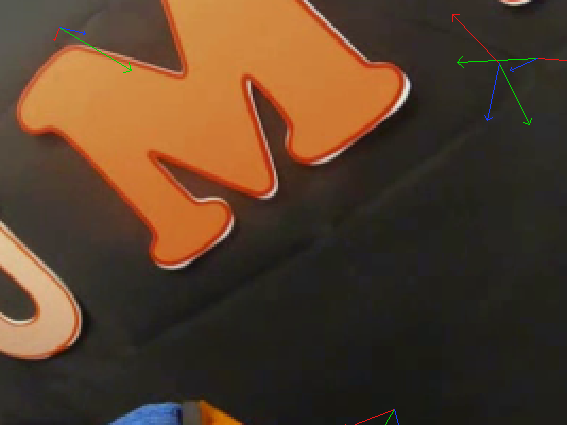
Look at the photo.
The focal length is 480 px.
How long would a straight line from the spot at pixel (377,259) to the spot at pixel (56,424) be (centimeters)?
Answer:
65.7
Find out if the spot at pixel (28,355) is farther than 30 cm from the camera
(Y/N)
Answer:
Y
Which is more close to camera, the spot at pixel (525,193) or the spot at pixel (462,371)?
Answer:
spot at pixel (525,193)
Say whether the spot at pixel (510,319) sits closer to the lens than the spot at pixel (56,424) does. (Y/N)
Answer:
Y
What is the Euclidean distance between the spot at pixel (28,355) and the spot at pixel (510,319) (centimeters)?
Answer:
72.8
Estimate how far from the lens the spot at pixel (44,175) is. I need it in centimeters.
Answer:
52.7
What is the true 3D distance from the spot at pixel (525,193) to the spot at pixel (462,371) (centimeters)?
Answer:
30.5
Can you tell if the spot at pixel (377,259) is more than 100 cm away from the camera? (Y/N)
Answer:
N
